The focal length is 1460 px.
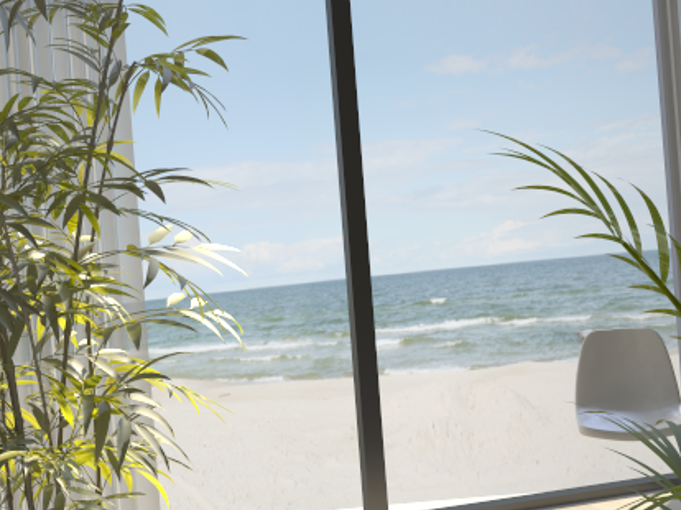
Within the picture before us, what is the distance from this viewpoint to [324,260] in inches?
625

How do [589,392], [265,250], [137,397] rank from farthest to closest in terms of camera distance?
1. [265,250]
2. [589,392]
3. [137,397]

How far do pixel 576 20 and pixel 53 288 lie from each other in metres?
14.2

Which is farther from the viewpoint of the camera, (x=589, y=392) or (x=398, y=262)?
(x=398, y=262)

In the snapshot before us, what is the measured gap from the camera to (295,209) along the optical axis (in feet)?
51.8

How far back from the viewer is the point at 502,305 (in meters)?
16.1

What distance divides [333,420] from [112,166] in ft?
37.0

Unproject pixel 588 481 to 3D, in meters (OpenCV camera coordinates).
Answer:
(2.69, 2.46, 16.29)

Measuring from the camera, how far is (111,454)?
7.40 feet

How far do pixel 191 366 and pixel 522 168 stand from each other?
13.8 ft

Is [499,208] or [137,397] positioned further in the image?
[499,208]

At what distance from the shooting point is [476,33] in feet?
52.3

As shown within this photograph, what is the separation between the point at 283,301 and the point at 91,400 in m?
13.6

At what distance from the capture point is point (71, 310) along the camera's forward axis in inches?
89.4

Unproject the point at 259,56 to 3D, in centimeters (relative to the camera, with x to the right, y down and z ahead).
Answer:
(-88, -215, 1566)

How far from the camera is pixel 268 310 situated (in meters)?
15.8

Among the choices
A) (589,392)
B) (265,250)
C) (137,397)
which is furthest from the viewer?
(265,250)

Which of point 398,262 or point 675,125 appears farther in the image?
point 398,262

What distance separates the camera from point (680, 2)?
5.64 meters

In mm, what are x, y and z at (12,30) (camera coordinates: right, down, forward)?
(-1092, -747, 4757)

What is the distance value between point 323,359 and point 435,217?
1965 millimetres

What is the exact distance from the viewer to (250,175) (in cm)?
1569

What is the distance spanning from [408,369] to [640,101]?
387 cm
